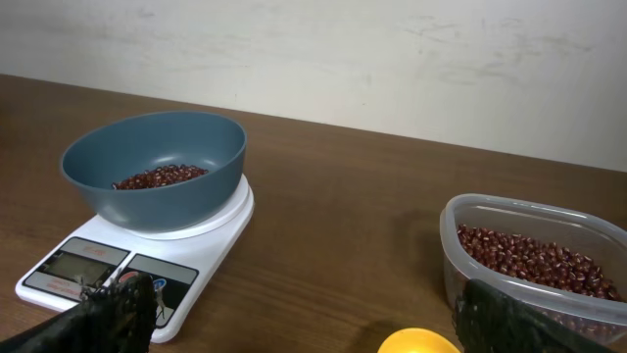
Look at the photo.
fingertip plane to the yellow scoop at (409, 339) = 9cm
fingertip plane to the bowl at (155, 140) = 29cm
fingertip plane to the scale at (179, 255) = 17cm
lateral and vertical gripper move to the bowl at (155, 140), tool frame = left by 19cm, down by 5cm
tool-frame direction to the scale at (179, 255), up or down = down
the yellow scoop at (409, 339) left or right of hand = right
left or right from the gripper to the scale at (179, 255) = left
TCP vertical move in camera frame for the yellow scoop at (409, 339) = down
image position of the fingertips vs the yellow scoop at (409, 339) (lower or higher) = higher
